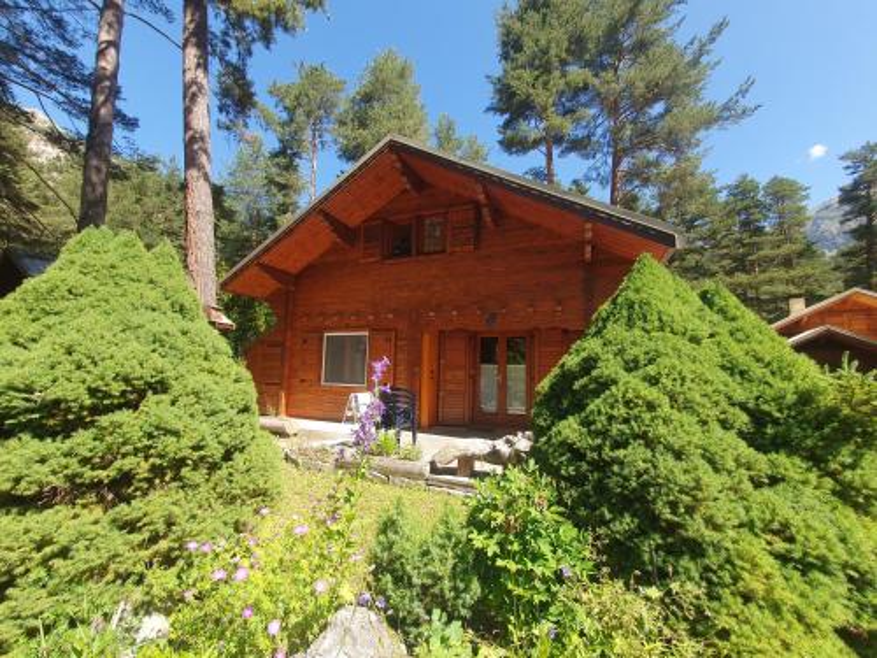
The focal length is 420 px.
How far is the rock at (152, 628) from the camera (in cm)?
214.9
